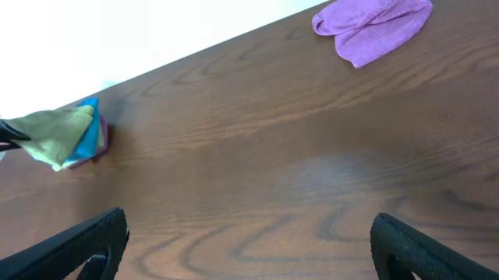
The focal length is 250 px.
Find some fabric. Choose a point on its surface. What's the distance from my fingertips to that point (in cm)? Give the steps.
Where the fingertips would meet: pixel (246, 231), depth ≈ 9.5 cm
Fabric: pixel (373, 24), depth ≈ 52.6 cm
Forward = object depth - fingertip depth = 52.6 - 9.5 = 43.1 cm
Right of the fingertips ≈ 26.4 cm
Down from the fingertips ≈ -27.5 cm
Distance = √(forward² + right² + down²) = √(43.1² + 26.4² + (-27.5)²) = 57.5 cm
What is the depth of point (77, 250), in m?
0.069
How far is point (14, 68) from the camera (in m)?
0.809
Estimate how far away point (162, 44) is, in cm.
75.6
